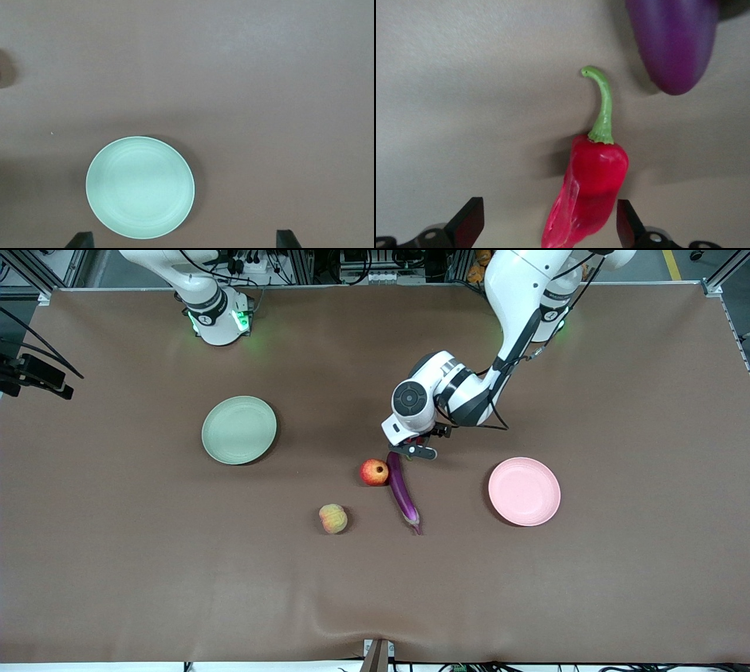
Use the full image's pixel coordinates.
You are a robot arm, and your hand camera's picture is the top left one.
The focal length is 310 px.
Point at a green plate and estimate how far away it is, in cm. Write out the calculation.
Position in the image: (140, 187)
Edges: (102, 149), (179, 226)
Size in pixels = sqrt((179 - 102)^2 + (226 - 149)^2) = 109 px
True size: about 22.6 cm
Distance from the camera = focal length * true size / size in pixels = 310 * 22.6 / 109 = 64.3 cm
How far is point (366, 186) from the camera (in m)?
0.649
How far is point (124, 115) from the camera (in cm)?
62.8
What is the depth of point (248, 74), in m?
0.610
